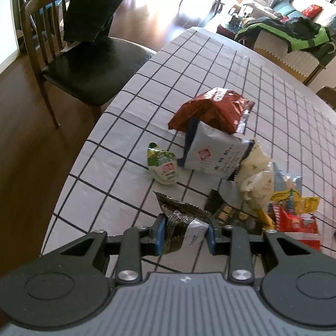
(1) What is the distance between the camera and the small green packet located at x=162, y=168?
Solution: 21.0 cm
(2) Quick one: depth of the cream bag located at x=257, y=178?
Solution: 20.1 cm
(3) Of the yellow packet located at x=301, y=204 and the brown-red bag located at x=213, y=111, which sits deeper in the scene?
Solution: the yellow packet
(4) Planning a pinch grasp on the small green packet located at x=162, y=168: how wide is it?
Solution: 3.3 cm
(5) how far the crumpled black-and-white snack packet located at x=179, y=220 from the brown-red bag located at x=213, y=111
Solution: 13.5 cm
